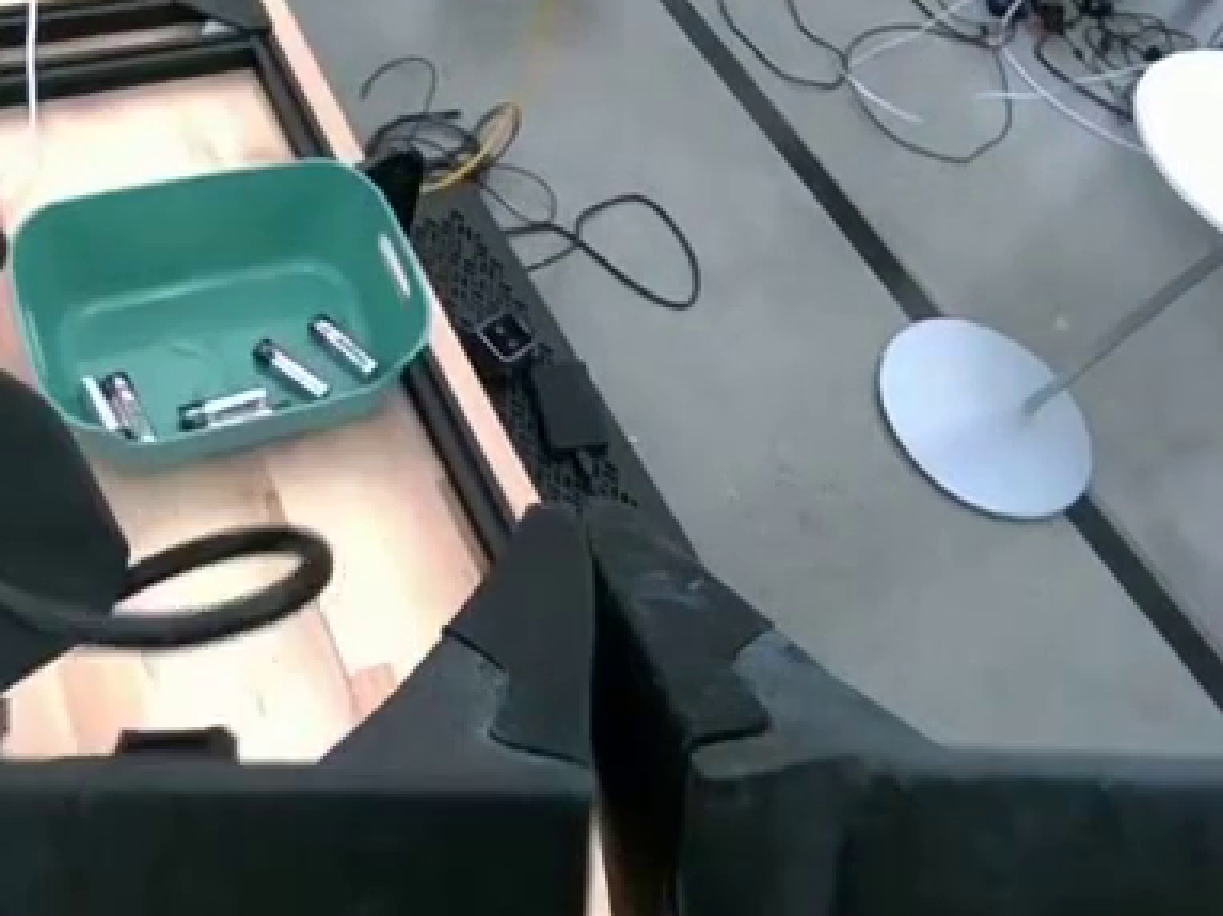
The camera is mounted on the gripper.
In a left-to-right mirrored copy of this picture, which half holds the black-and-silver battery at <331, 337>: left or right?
right

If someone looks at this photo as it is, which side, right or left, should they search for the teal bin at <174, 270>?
left

